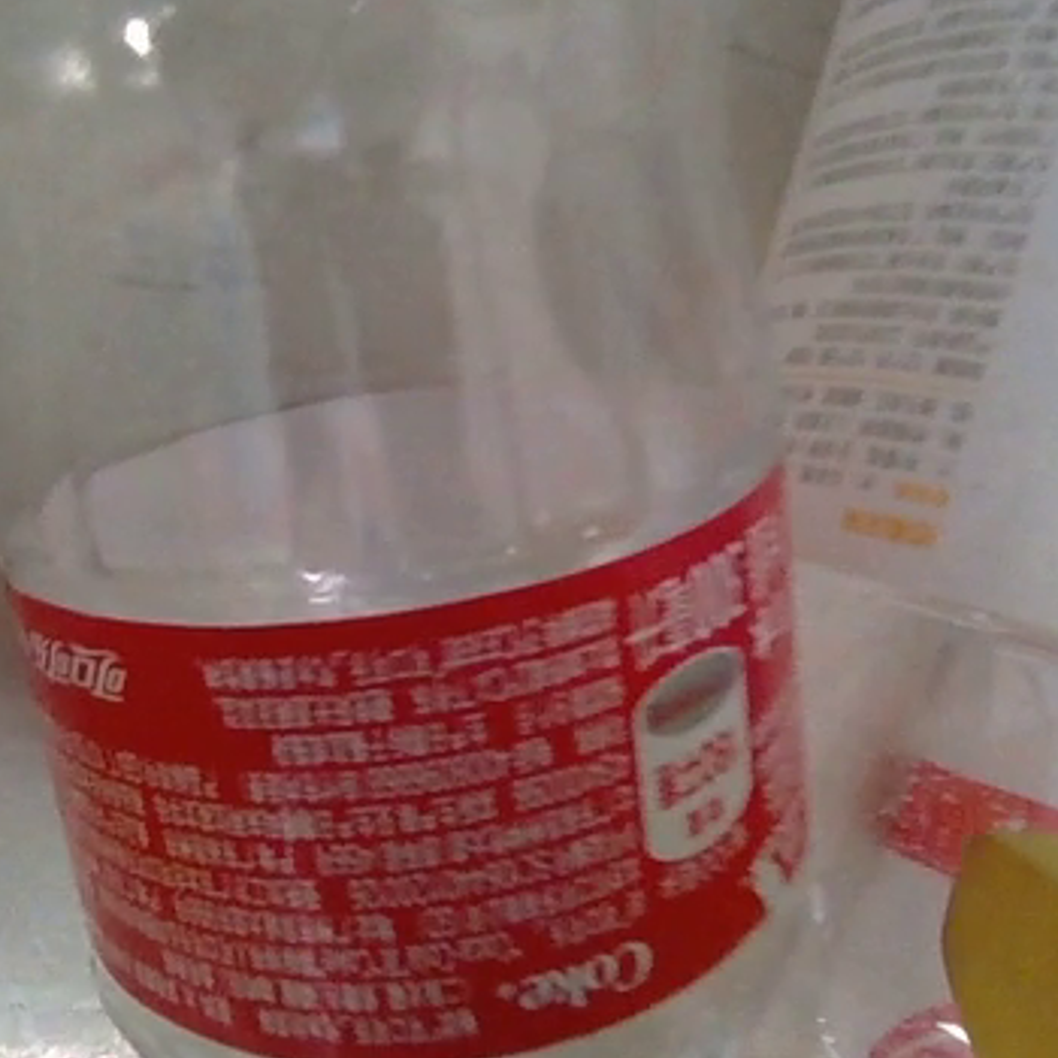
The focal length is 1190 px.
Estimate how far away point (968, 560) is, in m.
0.109
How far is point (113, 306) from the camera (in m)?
0.114
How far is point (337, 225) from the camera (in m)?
0.123
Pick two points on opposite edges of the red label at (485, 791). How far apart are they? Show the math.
Actual size ≈ 5.1 cm
Endpoints: (77, 855), (793, 743)
Apparent size = √((793 − 77)² + (855 − 743)²) = 725 px
